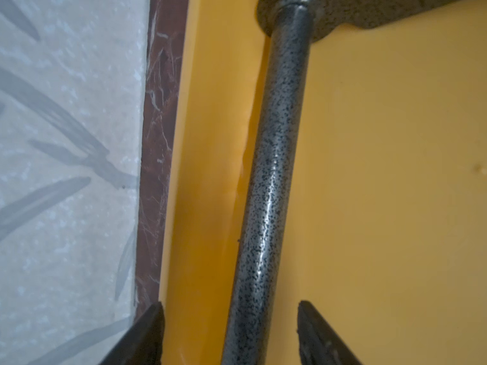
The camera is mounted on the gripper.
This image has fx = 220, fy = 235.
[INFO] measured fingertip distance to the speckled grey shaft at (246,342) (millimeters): 18
